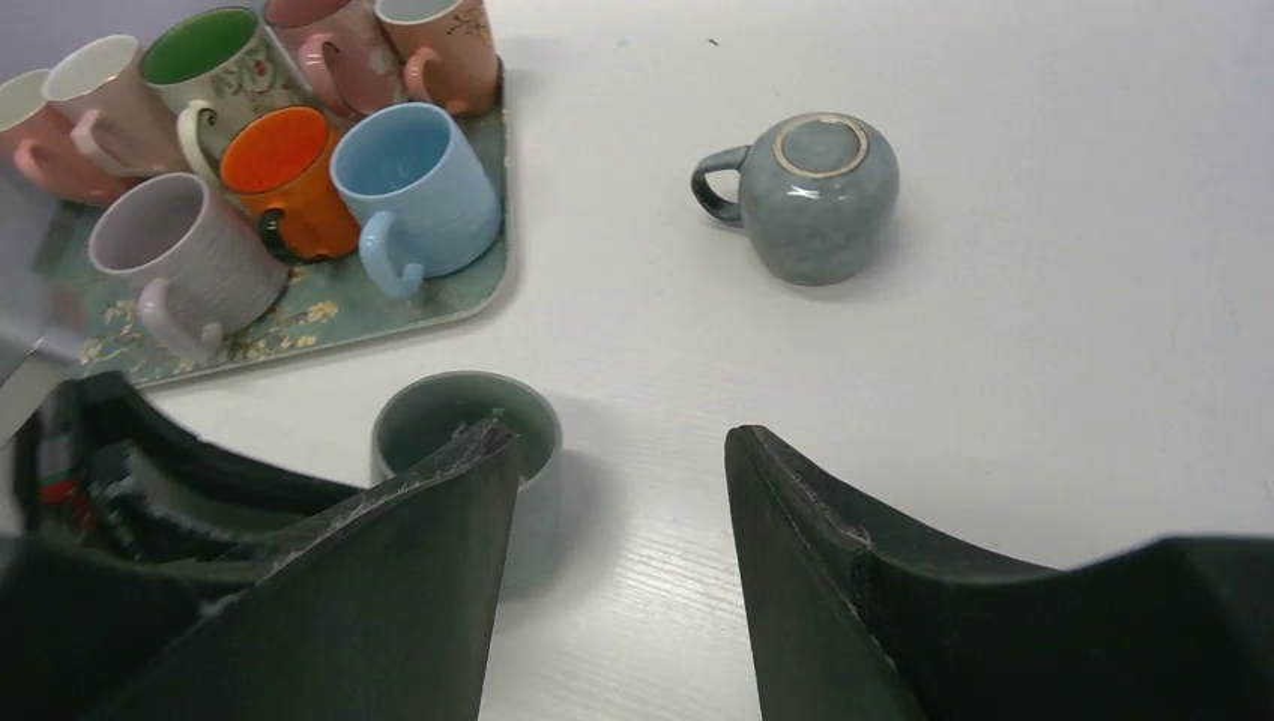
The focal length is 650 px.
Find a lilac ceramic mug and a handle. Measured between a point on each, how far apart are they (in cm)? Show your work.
Lilac ceramic mug: at (205, 241), depth ≈ 44.3 cm
Handle: at (400, 286), depth ≈ 43.8 cm
Gap across the image ≈ 14.1 cm
Depth gap = 44.3 − 43.8 = 0.5 cm
Distance = √(gap across the image² + depth gap²) = √(14.1² + 0.5²) = 14.1 cm
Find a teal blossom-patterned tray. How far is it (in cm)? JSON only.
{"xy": [329, 311], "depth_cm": 49.1}
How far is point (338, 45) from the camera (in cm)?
48.9
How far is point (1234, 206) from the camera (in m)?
0.40
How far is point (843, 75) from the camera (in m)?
0.52
